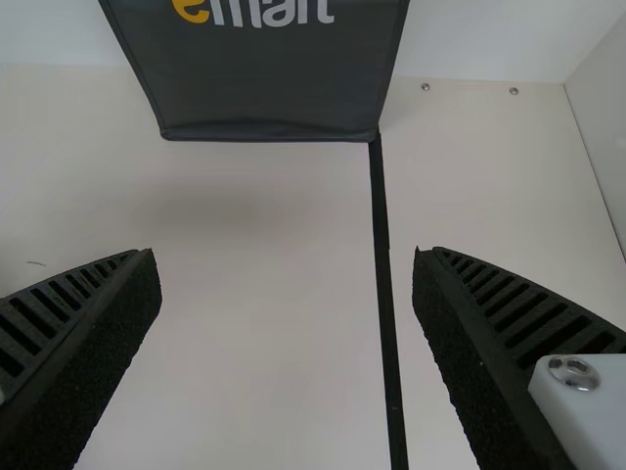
**depth of pixel (492, 130)
Report lengths in millimetres. A rough figure will do.**
562 mm.

**depth of pixel (41, 399)
Report lengths in millimetres. A rough figure will do.**
64 mm.

**depth of pixel (310, 187)
Report lengths in millimetres. A rough figure will do.**
505 mm.

**depth of pixel (416, 62)
Report lengths in millimetres. A rough figure will do.**
576 mm.

**depth of pixel (409, 376)
Report lengths in millimetres. A rough figure will do.**
412 mm.

**depth of pixel (19, 305)
Report lengths in millimetres. A rough figure will do.**
82 mm.

**How far into the scene is pixel (201, 423), counting from the camera in millimetres? A rough figure will do.**
384 mm.

